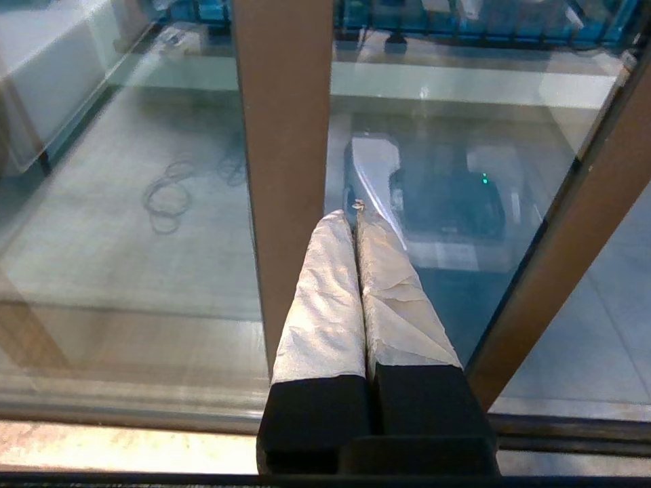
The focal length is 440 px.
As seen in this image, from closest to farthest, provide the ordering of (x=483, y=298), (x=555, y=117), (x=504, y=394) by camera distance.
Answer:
(x=555, y=117)
(x=483, y=298)
(x=504, y=394)

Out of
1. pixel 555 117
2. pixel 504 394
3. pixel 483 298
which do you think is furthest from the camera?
pixel 504 394

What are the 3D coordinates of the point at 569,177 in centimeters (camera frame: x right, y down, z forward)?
(31.0, -8.5, 56.6)

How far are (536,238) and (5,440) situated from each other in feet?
4.06

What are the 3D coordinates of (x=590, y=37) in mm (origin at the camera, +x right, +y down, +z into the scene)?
(262, -204, 441)

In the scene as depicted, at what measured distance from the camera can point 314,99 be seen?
1.292ft

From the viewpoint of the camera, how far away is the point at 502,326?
798 millimetres

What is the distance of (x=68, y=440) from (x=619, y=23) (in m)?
1.27

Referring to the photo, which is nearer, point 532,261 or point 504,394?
point 532,261

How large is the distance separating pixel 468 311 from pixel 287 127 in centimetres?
54.2

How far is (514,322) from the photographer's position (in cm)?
78.5

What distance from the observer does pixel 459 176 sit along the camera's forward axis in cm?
56.7

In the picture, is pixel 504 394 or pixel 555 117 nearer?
pixel 555 117

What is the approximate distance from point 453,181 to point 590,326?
0.98 meters

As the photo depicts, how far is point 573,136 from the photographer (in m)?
0.53

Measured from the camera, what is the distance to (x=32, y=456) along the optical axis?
0.98 m

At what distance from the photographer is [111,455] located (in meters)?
0.98

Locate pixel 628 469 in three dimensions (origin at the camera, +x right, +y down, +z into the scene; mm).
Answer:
(680, 507, 988)

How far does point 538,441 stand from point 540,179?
2.455 ft

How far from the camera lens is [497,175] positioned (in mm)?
575

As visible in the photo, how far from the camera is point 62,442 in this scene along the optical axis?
100.6 cm

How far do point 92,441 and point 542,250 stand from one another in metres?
1.05

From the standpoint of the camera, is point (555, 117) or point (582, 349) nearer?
point (555, 117)
